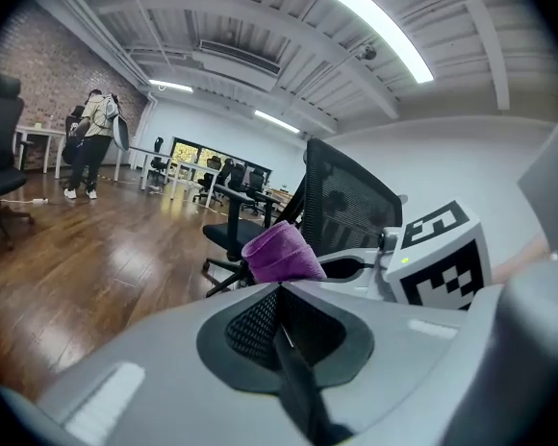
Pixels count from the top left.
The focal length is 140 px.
How much distance separates the camera from the surface at <331, 125> (m)? Answer in JSON.
Answer: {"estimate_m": 3.0}
How far apart are the surface at <386, 210> and the surface at <383, 129> in real space, point to point (m)? Answer in JSON.
Answer: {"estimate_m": 2.8}
Where along the depth axis is the surface at <205, 125>, counting from the camera (m)? Answer in JSON.
Answer: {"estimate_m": 3.6}
How much distance separates the camera from the surface at <386, 210> (m)? Answer in JSON.
Answer: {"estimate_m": 0.4}
Estimate depth: the surface at <235, 131>. In m, please. Answer in JSON.
Answer: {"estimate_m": 3.9}
is the surface at <383, 129> behind the surface at <252, 118> depth-wise
Answer in JSON.
Answer: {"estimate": false}
The surface at <252, 118> to the surface at <235, 131>, how far (m)? Answer in JSON.
Answer: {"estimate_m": 0.7}
Next, the distance between the surface at <340, 301> and the surface at <205, 125>. In m, please. Answer in JSON.
Answer: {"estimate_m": 5.1}
